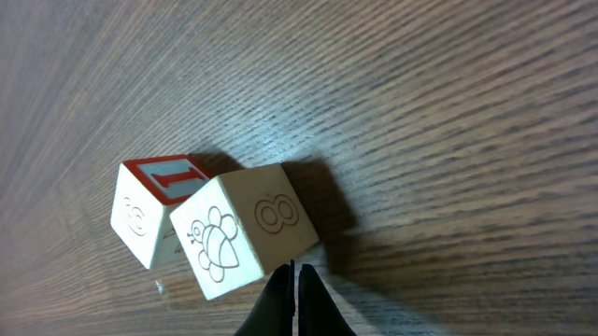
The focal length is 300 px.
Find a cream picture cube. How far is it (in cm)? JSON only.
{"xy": [241, 223], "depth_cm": 8.2}
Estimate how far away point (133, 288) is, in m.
0.183
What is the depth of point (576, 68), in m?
0.063
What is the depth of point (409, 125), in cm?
8.3
